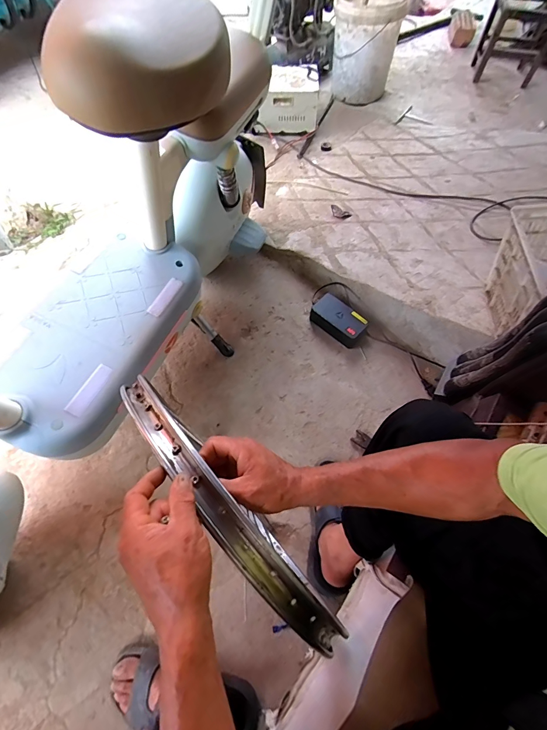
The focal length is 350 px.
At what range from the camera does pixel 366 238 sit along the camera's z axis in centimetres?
111.9

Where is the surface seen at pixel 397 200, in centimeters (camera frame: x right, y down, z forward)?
(43.1, -56.9, 120.4)

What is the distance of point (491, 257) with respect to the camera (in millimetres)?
988

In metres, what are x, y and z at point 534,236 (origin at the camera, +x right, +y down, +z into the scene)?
(0.621, -0.305, 0.825)

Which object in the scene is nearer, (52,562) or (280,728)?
(280,728)

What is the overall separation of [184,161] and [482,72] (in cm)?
183.6

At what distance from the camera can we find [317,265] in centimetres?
110.3

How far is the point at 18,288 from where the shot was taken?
3.586 feet

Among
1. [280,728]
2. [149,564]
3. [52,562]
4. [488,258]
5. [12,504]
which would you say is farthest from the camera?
[488,258]

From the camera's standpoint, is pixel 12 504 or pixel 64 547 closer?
pixel 12 504

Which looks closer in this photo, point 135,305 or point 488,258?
point 135,305

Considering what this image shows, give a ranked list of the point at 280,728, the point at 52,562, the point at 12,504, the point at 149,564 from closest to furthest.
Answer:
the point at 149,564
the point at 280,728
the point at 12,504
the point at 52,562

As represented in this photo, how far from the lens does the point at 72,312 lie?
68.5 cm

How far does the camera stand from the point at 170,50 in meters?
0.440

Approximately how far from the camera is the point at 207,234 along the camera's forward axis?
2.904 feet

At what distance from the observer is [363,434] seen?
918 mm

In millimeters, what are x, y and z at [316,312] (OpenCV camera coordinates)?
(128, -158, 1035)

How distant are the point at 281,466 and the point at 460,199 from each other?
3.961 ft

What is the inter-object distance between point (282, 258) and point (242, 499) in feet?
3.063

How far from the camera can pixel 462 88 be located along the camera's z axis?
1677 mm

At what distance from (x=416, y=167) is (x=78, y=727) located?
184.4cm

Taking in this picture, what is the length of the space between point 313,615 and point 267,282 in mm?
927

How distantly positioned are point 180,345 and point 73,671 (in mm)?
747
